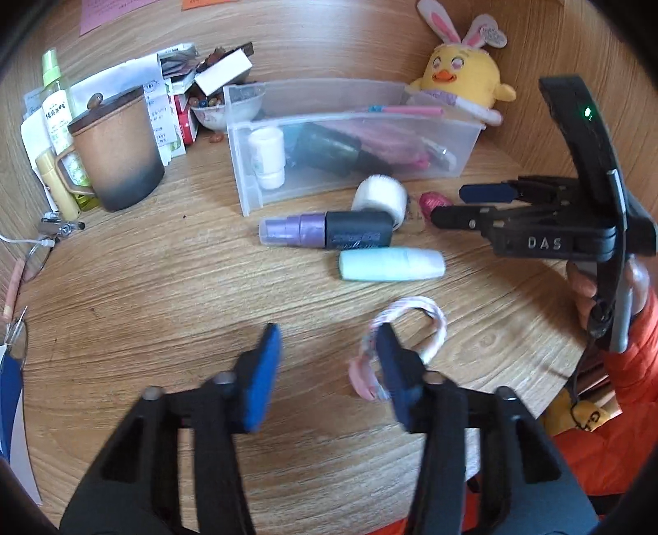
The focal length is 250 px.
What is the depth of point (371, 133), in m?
0.180
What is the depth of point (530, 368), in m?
0.123
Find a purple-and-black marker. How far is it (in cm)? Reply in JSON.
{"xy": [329, 230], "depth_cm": 15.9}
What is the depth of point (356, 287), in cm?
15.9
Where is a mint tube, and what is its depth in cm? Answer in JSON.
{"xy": [391, 265], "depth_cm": 15.6}
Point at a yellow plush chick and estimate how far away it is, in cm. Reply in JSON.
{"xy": [464, 78], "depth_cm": 27.1}
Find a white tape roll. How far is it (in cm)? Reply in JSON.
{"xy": [380, 197], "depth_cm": 16.1}
